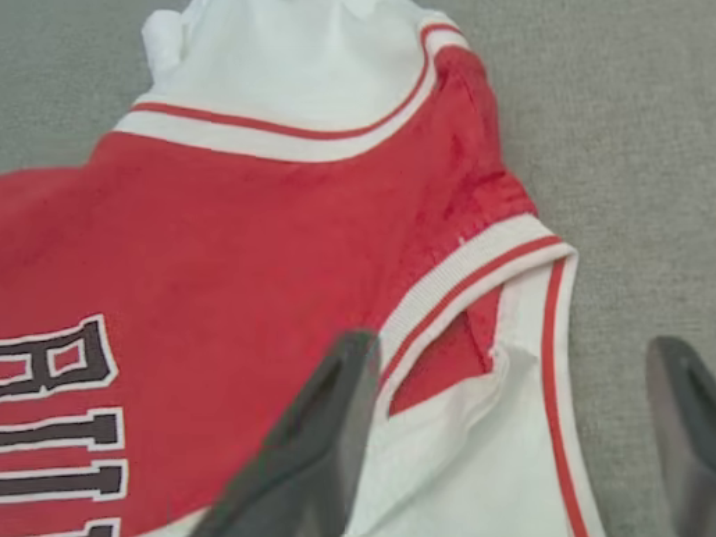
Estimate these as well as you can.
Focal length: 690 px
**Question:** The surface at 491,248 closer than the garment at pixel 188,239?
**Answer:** yes

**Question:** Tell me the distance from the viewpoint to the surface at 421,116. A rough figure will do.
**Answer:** About 23cm.

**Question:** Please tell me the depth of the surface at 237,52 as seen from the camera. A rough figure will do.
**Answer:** Roughly 28cm from the viewpoint.

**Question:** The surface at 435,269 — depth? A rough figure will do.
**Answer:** I'd estimate 21cm.

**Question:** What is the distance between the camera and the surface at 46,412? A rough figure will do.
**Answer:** That's 24cm.

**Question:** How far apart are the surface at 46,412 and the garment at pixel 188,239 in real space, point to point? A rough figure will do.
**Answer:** About 7cm.

